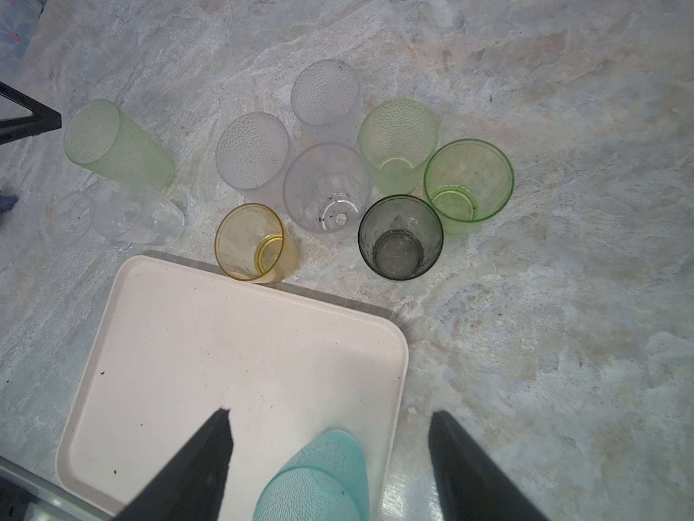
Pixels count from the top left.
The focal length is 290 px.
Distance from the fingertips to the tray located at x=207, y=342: 12.0 inches.
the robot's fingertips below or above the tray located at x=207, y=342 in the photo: Below.
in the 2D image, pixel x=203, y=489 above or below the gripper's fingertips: Below.
